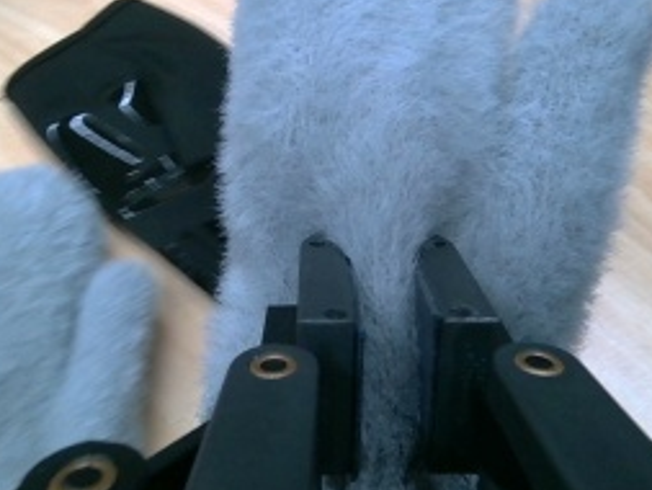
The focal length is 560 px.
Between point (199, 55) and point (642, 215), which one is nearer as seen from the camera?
point (642, 215)

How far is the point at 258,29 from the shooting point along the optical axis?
146 millimetres

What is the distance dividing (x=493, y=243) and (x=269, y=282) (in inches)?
1.93

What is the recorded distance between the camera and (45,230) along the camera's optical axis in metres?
0.215

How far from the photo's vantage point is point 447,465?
78 millimetres

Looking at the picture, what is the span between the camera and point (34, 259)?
208 millimetres

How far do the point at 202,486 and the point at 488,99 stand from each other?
0.110 metres

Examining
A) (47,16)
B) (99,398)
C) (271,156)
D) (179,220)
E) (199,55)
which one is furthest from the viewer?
(47,16)

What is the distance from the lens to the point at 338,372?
3.08 inches

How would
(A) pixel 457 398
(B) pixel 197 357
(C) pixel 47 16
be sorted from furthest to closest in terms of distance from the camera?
(C) pixel 47 16, (B) pixel 197 357, (A) pixel 457 398

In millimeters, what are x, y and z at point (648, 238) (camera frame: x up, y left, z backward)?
(3, -129, -224)

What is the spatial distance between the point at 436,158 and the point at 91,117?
20.0cm

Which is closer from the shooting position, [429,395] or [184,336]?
[429,395]

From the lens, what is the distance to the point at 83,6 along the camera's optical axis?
32.0 cm

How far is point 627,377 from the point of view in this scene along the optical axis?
198 mm

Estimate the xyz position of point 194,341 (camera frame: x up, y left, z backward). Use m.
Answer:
(-0.037, 0.050, -0.215)

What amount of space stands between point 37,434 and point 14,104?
0.173 m

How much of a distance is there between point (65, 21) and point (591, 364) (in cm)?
31.7

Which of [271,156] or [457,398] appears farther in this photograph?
[271,156]

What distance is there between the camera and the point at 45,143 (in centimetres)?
26.7

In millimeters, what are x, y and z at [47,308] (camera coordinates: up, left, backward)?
(-23, 100, -201)

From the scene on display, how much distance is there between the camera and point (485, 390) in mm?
72

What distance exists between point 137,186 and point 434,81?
0.158m
